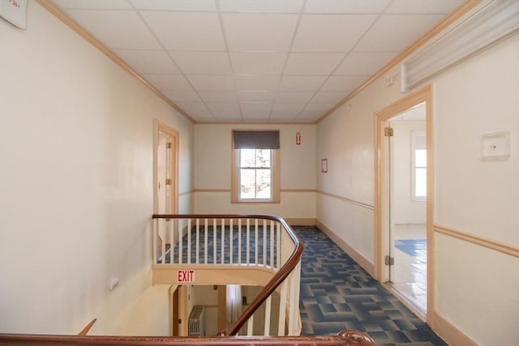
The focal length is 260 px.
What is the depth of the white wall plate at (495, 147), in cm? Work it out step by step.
Endpoints: (480, 145), (510, 145)
True size ~ 19.4 cm
Apparent size = 510 - 480 = 30 px
Distance from the camera = focal length * true size / apparent size = 260 * 19.4 / 30 = 168.1 cm
